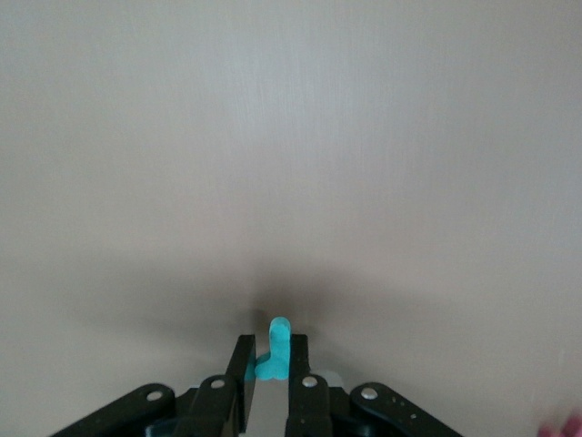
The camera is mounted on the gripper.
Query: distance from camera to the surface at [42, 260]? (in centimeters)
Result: About 15.7 cm.
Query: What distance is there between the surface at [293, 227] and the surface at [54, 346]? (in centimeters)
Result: About 12.3 cm.
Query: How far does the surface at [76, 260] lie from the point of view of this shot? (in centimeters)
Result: About 15.7 cm.
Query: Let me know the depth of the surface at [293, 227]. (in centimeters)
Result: About 15.9 cm.
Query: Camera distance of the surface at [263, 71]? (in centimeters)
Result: About 15.3 cm.
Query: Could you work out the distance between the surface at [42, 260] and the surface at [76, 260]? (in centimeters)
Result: About 1.5 cm.
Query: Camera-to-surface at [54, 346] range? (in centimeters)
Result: About 16.0 cm.
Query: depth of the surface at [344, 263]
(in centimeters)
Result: About 16.1 cm.
